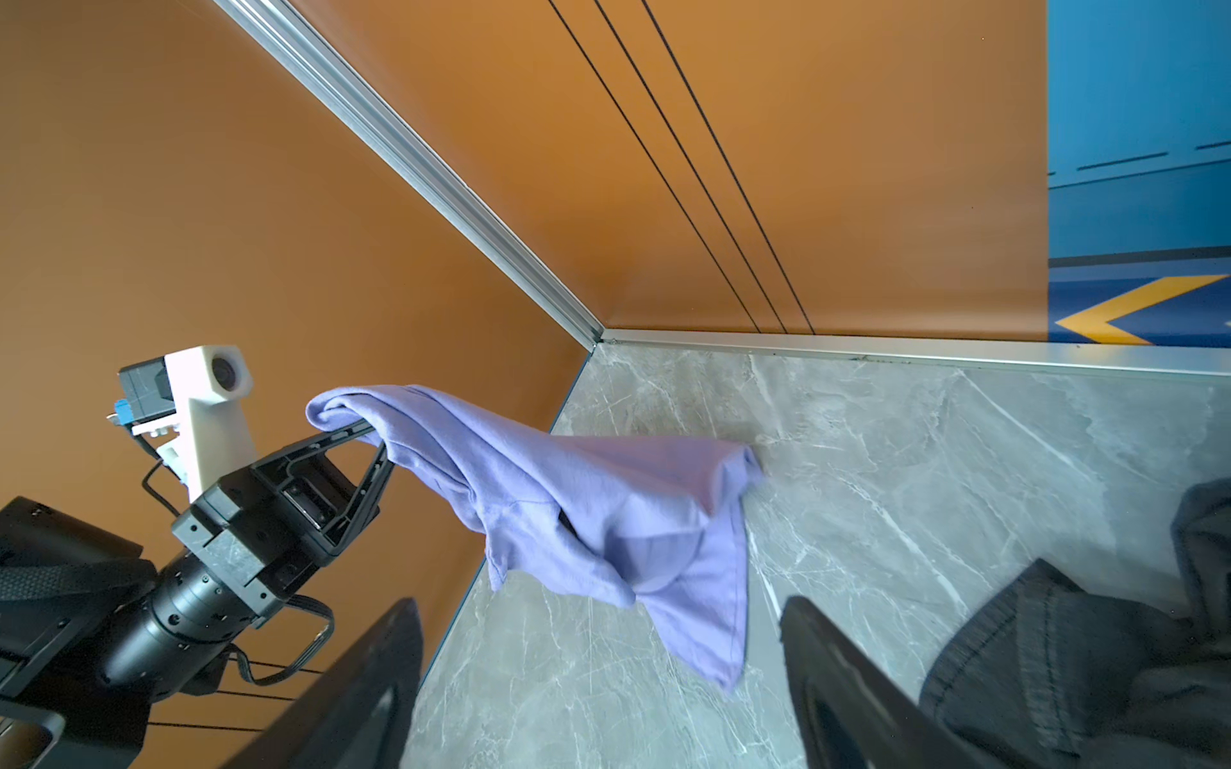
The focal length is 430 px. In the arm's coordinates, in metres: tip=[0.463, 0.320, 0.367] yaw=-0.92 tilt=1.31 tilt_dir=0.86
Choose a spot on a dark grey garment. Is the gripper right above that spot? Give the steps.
Dark grey garment: at (1074, 679)
Spot straight below the gripper: (911, 750)
Offset right in the image ≈ 0.100 m
Offset up in the image ≈ 0.021 m
Image right, in the arm's axes = (cos(yaw), sin(yaw)) = (cos(-0.92), sin(-0.92)) = (0.606, -0.796)
Image up, in the arm's axes = (-sin(yaw), cos(yaw)) = (0.796, 0.606)
Move = offset right · image right + offset up · image up = 0.100 · (0.606, -0.796) + 0.021 · (0.796, 0.606) = (0.077, -0.067) m
New position = tip + move = (0.463, 0.320) + (0.077, -0.067) = (0.540, 0.253) m
Length of the move = √(0.077² + (-0.067)²) = 0.102 m
Lined up (within 0.02 m)? 0.102 ≥ 0.02, so no
